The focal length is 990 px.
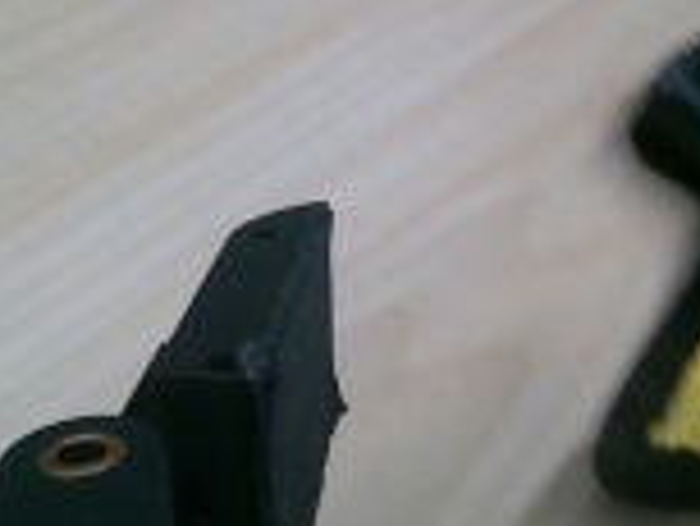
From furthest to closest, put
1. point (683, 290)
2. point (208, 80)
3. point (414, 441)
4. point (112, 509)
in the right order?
point (208, 80) → point (683, 290) → point (414, 441) → point (112, 509)

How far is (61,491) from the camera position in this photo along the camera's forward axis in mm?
66

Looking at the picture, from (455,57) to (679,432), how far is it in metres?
0.102

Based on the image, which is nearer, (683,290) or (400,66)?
(683,290)

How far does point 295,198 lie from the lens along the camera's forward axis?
197mm

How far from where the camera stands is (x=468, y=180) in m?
0.204

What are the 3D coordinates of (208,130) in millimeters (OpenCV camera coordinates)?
(-28, -27, 204)

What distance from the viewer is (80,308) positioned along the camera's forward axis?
0.588 ft

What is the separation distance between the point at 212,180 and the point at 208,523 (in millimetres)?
127

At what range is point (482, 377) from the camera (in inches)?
7.04

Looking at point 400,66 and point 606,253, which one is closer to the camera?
point 606,253

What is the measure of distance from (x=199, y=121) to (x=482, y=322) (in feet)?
0.235

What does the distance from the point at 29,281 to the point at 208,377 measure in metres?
0.117

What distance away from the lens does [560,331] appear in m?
0.186

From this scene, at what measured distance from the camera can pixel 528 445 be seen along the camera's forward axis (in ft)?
0.565

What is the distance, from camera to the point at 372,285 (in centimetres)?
18.7

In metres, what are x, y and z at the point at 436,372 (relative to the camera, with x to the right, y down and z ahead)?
(0.016, 0.020, 0.178)

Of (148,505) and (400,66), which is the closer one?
(148,505)

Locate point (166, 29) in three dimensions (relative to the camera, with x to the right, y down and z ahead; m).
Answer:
(-0.040, -0.051, 0.219)

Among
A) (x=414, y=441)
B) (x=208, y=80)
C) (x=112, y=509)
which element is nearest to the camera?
(x=112, y=509)

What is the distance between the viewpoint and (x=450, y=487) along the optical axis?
16.7 cm

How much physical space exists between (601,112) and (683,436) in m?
0.085
